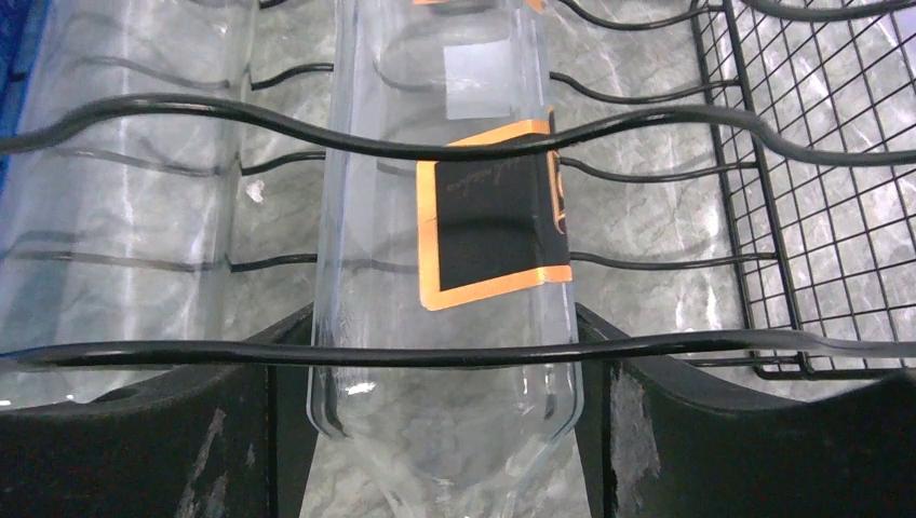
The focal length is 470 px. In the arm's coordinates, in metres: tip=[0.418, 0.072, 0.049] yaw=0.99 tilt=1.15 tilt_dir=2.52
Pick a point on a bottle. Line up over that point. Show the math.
Bottle: pixel (449, 434)
Where the gripper would land: (448, 315)
Offset right in the picture ≈ -0.002 m
Offset up in the picture ≈ -0.032 m
Picture right, in the arm's axes = (cos(yaw), sin(yaw)) = (cos(0.99), sin(0.99)) = (0.549, 0.836)
Picture up, in the arm's axes = (-sin(yaw), cos(yaw)) = (-0.836, 0.549)
Move = offset right * picture right + offset up * picture up = -0.002 * (0.549, 0.836) + (-0.032) * (-0.836, 0.549) = (0.026, -0.019) m
Target = tip + move = (0.418, 0.072) + (0.026, -0.019) = (0.444, 0.053) m
Length of the move = sqrt(0.026^2 + (-0.019)^2) = 0.032 m
Lined up already (within 0.02 m)? 0.032 >= 0.02, so no
